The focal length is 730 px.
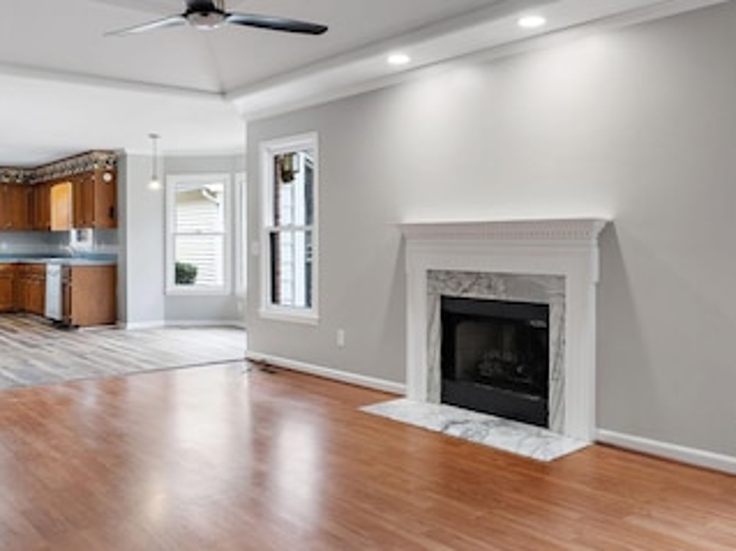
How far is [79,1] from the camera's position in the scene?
4696mm

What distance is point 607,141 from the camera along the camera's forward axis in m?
4.19

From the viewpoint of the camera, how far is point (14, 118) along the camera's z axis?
24.6ft

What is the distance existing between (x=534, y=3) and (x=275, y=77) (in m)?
2.63

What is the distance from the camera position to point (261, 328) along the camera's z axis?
7.21 metres

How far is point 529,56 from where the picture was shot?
182 inches

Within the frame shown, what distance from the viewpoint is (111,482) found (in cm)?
370

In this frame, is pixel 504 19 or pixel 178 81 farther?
pixel 178 81

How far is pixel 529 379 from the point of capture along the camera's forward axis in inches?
188

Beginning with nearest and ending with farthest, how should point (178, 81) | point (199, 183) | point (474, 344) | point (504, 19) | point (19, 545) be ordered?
point (19, 545) < point (504, 19) < point (474, 344) < point (178, 81) < point (199, 183)

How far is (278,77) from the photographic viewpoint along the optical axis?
5.97 meters

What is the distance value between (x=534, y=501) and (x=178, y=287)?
7854 millimetres

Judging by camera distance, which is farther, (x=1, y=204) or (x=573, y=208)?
(x=1, y=204)

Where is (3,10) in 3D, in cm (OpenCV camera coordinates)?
(-234, -170, 471)

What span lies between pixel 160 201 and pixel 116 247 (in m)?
0.95

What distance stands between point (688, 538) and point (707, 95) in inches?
86.8

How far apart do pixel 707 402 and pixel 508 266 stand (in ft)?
4.80

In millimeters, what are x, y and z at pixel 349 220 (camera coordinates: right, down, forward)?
(-153, -468, 6111)

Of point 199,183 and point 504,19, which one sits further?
point 199,183

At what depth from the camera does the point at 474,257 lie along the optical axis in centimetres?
492

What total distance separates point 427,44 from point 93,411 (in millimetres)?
3452

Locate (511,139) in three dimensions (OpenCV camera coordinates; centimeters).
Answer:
(94, -90, 475)

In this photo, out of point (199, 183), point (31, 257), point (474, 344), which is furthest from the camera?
point (31, 257)
